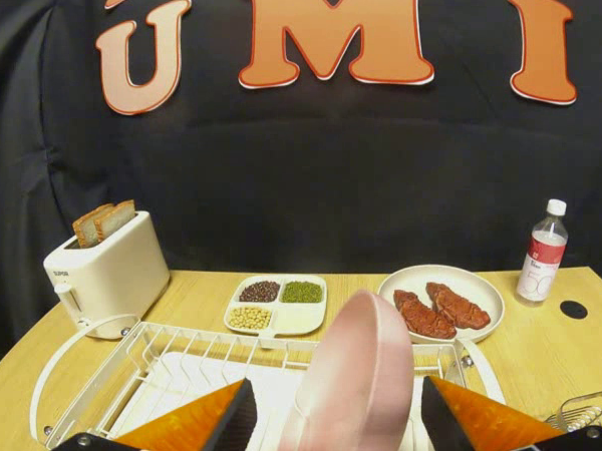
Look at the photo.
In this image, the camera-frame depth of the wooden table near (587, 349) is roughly 29.5 centimetres.
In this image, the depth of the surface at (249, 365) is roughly 36.4 centimetres.
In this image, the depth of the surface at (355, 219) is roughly 62.9 centimetres.
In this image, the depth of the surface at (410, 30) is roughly 45.5 centimetres.
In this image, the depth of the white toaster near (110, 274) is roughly 42.0 centimetres.
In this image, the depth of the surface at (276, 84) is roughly 54.9 centimetres.
